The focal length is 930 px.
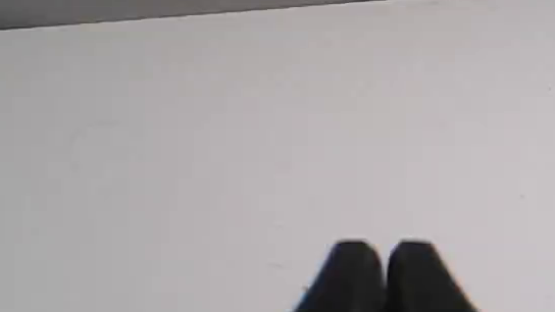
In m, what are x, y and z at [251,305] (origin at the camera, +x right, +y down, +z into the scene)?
(-0.011, 0.066, 0.421)

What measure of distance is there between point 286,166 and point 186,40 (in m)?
0.185

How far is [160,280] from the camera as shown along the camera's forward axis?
44.3 cm

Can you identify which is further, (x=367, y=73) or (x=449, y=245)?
(x=367, y=73)

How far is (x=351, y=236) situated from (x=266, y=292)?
5.4 centimetres

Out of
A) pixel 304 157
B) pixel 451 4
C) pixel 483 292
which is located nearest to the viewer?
pixel 483 292

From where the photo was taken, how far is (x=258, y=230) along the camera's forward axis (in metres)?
0.466

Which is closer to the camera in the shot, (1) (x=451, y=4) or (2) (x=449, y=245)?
(2) (x=449, y=245)

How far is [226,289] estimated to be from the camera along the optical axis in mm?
432

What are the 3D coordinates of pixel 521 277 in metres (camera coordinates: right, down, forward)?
(0.110, 0.055, 0.416)

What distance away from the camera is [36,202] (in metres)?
0.508

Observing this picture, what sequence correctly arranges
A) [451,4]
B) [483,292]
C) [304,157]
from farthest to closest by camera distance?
[451,4] > [304,157] > [483,292]

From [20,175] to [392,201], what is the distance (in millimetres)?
207

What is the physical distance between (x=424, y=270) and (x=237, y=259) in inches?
13.68

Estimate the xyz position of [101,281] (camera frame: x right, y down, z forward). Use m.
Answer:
(-0.080, 0.057, 0.448)

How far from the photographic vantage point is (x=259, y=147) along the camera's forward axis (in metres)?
0.533

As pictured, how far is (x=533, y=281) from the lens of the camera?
413mm

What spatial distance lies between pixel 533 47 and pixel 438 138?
0.429 ft

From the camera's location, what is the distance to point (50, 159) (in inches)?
21.34

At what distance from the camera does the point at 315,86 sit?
0.587 m

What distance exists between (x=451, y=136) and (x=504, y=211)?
7.5 centimetres

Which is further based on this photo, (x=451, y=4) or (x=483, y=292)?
(x=451, y=4)

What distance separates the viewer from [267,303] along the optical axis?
1.382ft
